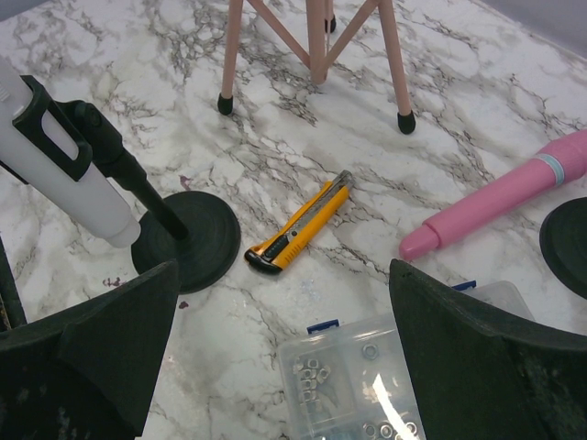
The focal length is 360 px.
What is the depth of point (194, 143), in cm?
44.9
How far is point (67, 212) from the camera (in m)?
0.213
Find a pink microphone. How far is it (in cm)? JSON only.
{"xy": [559, 164], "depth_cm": 34.2}
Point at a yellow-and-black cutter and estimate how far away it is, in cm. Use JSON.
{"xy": [270, 257], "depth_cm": 34.7}
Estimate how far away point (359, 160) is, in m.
0.413
